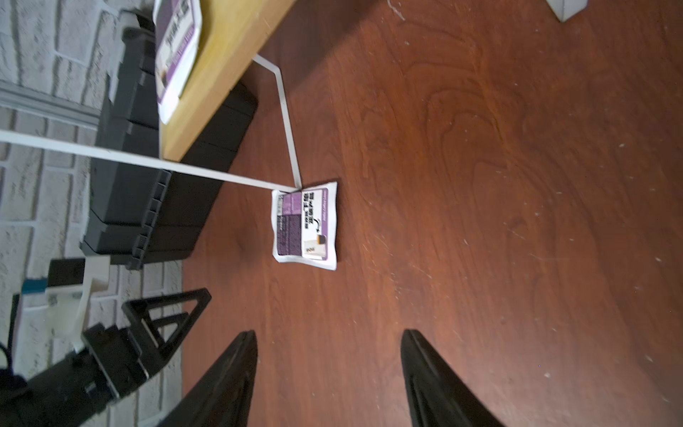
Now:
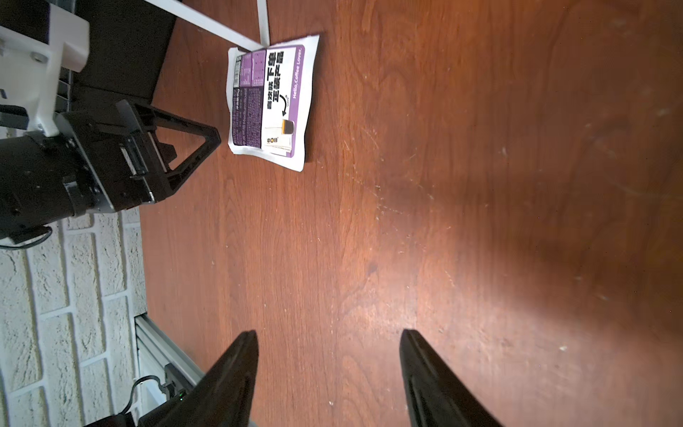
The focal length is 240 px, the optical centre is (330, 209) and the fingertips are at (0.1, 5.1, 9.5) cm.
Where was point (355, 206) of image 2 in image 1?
[379, 291]
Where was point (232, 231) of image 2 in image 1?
[277, 327]
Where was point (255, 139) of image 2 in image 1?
[297, 250]
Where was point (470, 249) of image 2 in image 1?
[465, 310]
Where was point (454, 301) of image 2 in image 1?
[466, 354]
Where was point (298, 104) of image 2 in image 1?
[327, 224]
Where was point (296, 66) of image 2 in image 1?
[324, 200]
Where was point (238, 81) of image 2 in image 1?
[281, 211]
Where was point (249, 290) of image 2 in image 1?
[297, 383]
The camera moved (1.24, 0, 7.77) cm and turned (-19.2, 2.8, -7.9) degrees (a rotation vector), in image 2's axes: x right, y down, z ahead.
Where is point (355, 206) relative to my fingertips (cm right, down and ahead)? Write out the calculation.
Match in image 1: (379, 291)
Lens distortion: small
Without the rotation = (379, 291) rotated by (19.2, -2.8, 7.9) degrees = (359, 212)
Shift in y = 212 − 206 = 6 px, too small to triangulate
Depth ≈ 17.5 cm
Right of the camera = (x − centre x) × depth ÷ focal length = (355 − 330) × 17.5 ÷ 240 = 1.8 cm
Down from the camera = (y − centre y) × depth ÷ focal length = (206 − 209) × 17.5 ÷ 240 = -0.2 cm
Offset = (right, down, depth) − fingertips = (1.8, -0.2, 17.5) − (0.1, 5.1, 9.5) = (1.7, -5.3, 8.0) cm
Would the fingertips close on that exact spot? no
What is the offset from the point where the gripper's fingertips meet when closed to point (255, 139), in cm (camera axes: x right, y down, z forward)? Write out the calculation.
Match in image 1: (297, 250)
Lens distortion: small
Without the rotation = (297, 250) rotated by (19.2, -2.8, 7.9) degrees = (285, 163)
Shift in x = 285 − 255 = 30 px
Pixels from centre = 285 − 330 = -45 px
Depth = (focal length × move right − pixels from centre × move ahead) ÷ shift = (240 × 1.24 − (-45) × 7.77) ÷ 30 = (297.6 − (-349.65)) ÷ 30 = 647.25 ÷ 30 = 21.6 cm
Right of the camera ≈ -6.7 cm
Down from the camera ≈ -5.9 cm
Offset = (right, down, depth) − fingertips = (-6.7, -5.9, 21.6) − (0.1, 5.1, 9.5) = (-6.8, -11.0, 12.1) cm
Would the fingertips close on that exact spot? no
